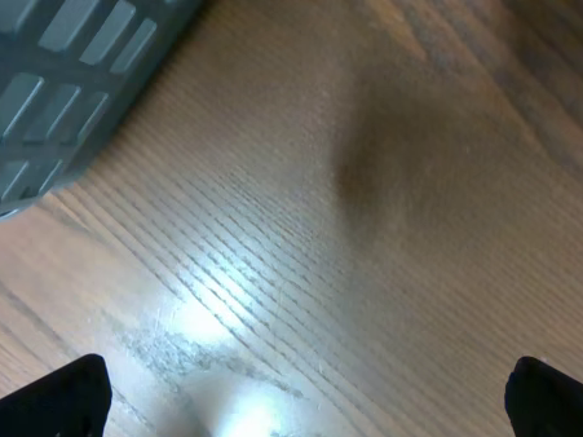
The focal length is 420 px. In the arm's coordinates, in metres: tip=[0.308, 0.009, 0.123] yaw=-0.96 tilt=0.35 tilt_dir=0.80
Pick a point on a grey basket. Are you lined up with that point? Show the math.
Grey basket: pixel (18, 73)
Going straight down, the gripper lands at: (321, 268)
Gap right in the picture ≈ -0.089 m
Gap up in the picture ≈ 0.077 m
Picture right, in the arm's axes = (cos(yaw), sin(yaw)) = (cos(-0.96), sin(-0.96)) = (0.574, -0.819)
Picture up, in the arm's axes = (-sin(yaw), cos(yaw)) = (0.819, 0.574)
Move = gap right * picture right + gap up * picture up = -0.089 * (0.574, -0.819) + 0.077 * (0.819, 0.574) = (0.012, 0.117) m
Target = tip + move = (0.308, 0.009) + (0.012, 0.117) = (0.320, 0.126) m
Distance to move = sqrt(0.012^2 + 0.117^2) = 0.118 m
Lined up (within 0.02 m)? 0.118 >= 0.02, so no
